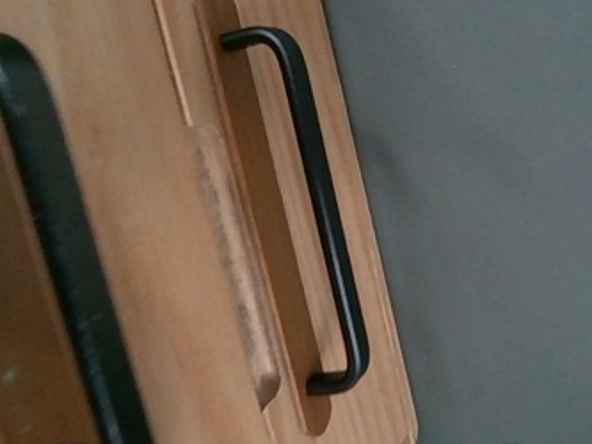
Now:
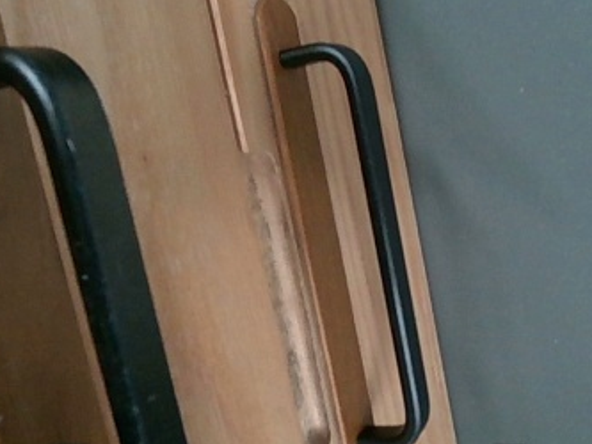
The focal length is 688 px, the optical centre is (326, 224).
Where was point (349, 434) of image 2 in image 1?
[298, 378]
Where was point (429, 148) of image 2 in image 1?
[373, 123]
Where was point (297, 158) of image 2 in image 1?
[241, 132]
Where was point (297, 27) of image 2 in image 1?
[238, 13]
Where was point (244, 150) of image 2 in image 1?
[189, 124]
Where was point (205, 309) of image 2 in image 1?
[155, 263]
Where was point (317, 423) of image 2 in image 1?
[268, 369]
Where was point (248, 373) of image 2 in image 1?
[198, 320]
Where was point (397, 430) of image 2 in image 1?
[342, 373]
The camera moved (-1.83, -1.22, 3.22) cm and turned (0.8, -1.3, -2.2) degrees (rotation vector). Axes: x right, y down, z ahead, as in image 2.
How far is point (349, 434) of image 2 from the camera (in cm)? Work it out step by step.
Match in image 1: (298, 378)
Lens distortion: small
Without the rotation = (298, 378) rotated by (-0.8, 1.3, 2.2) degrees = (307, 387)
Shift in y = 387 - 434 = -47 px
Pixels from centre = 387 - 224 = 163 px
Depth = (focal length * move down - pixels from centre * move ahead) / shift = (688 * (-1.22) - 163 * 3.22) / (-47) = (-839.36 - 524.86) / (-47) = -1364.22 / (-47) = 29.0 cm
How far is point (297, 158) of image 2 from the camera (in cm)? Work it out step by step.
Match in image 1: (241, 132)
Lens distortion: small
Without the rotation = (241, 132) rotated by (-0.8, 1.3, 2.2) degrees = (260, 139)
Shift in x = 260 - 297 = -37 px
Pixels from centre = 260 - 326 = -66 px
Depth = (focal length * move right - pixels from centre * move ahead) / shift = (688 * (-1.83) - (-66) * 3.22) / (-37) = (-1259.04 - (-212.52)) / (-37) = -1046.52 / (-37) = 28.3 cm
